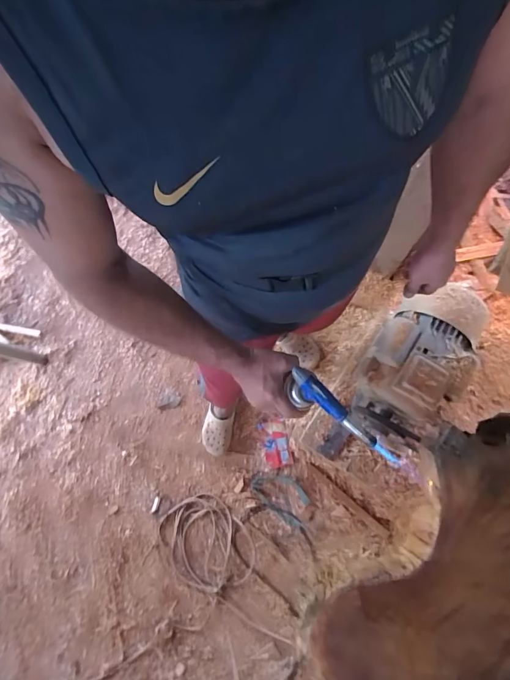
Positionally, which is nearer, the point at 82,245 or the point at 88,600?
the point at 82,245

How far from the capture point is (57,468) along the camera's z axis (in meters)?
1.360

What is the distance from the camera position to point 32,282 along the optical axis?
1507 mm

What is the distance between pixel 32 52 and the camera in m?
0.192

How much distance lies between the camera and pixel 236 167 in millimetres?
244

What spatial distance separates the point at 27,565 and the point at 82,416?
0.533 m

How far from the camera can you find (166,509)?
1.334m

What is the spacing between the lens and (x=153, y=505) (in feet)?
4.383

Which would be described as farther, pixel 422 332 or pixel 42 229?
pixel 422 332

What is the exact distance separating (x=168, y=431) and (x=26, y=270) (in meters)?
0.905

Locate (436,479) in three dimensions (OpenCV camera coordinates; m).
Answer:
(0.273, 0.209, 0.543)

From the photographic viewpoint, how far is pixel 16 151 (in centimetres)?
24.4

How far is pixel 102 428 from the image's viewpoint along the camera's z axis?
1.394 metres

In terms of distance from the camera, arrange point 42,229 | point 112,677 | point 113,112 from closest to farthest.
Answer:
point 113,112 → point 42,229 → point 112,677

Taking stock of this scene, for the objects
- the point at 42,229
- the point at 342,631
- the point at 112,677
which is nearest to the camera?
the point at 42,229

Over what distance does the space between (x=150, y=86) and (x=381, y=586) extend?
2.046ft

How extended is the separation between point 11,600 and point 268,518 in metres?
0.930

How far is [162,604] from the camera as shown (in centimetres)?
125.6

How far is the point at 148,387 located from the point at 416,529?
1.088 meters

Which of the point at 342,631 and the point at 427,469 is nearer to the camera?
the point at 342,631

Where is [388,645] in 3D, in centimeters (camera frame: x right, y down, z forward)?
(17.9, 41.0, 48.6)

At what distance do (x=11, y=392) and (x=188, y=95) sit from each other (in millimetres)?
1557

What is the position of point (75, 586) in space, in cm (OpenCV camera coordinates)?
(-63.1, 86.8, 127.4)
